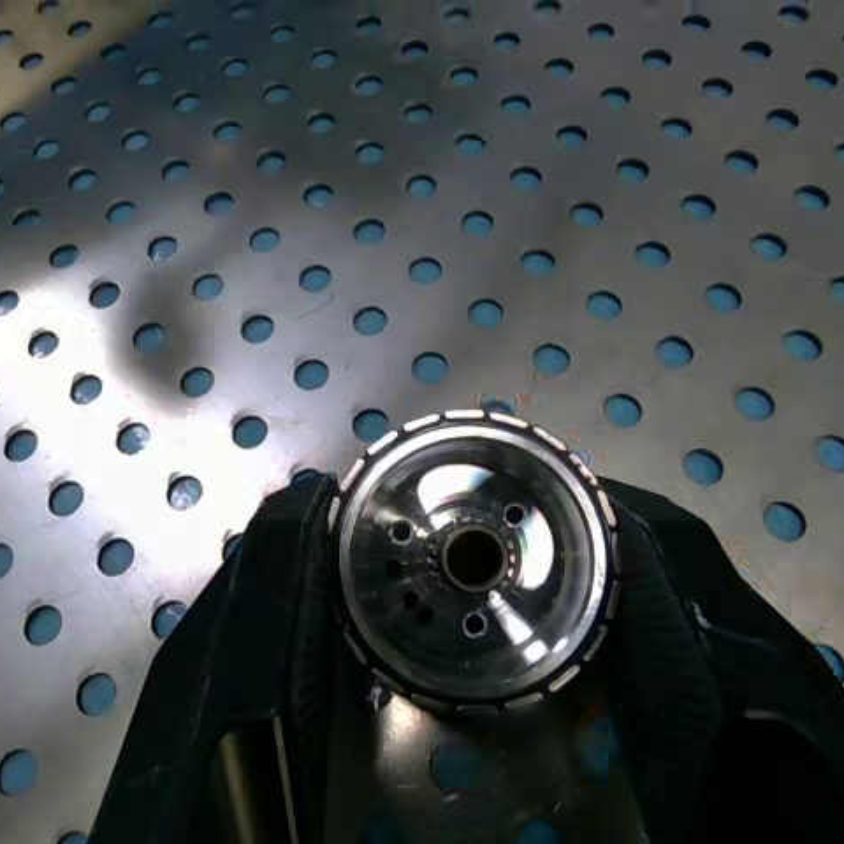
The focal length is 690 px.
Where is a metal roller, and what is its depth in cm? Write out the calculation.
Position in the image: (472, 560)
Edge pixels: (474, 412), (474, 707)
Size in the image = 707 - 412 = 295 px
True size ≈ 3.7 cm
Depth = focal length × true size / size in the image = 690 × 3.7 / 295 = 8.7 cm
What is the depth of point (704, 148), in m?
0.14
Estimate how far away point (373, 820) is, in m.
0.09
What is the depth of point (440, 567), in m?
0.09
